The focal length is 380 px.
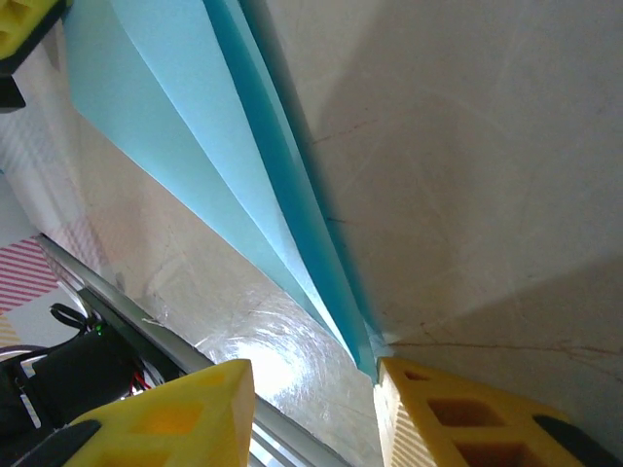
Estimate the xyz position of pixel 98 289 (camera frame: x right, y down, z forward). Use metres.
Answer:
(-0.185, 0.049, 0.338)

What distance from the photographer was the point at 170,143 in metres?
0.12

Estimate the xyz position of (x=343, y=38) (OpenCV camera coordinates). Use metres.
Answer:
(0.006, -0.032, 0.062)

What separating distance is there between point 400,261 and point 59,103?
18.7 centimetres

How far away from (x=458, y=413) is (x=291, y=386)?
0.07 metres

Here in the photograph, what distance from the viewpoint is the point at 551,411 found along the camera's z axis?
0.210 ft

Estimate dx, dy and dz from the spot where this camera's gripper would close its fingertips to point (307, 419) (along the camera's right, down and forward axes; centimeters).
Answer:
(-0.2, 3.2, 4.6)

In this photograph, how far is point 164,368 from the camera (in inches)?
9.97

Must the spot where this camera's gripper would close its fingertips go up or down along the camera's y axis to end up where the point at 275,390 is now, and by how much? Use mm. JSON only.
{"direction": "down", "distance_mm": 25}

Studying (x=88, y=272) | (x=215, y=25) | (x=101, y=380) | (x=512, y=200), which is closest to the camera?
(x=512, y=200)

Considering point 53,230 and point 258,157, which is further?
point 53,230

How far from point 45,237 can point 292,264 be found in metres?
0.51

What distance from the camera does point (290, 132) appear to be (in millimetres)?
79

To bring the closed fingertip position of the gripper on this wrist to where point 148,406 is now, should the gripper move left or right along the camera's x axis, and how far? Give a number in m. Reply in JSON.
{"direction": "left", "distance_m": 0.031}

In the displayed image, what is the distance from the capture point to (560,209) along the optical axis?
0.05m

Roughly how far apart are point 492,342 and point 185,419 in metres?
0.06

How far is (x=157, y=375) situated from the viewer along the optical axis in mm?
263

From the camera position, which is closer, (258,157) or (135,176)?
(258,157)

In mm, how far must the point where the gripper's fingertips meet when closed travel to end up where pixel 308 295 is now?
20

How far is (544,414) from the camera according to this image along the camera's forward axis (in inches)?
2.49

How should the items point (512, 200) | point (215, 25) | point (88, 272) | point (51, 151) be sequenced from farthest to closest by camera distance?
point (88, 272) > point (51, 151) > point (215, 25) > point (512, 200)

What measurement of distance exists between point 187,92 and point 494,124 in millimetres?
76

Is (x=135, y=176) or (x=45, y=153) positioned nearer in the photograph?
(x=135, y=176)

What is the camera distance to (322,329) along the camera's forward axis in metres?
0.10

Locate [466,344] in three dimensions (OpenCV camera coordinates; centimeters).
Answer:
(3.0, 2.1, 7.2)

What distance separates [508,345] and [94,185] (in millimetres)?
204

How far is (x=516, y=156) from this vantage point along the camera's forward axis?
0.168 feet
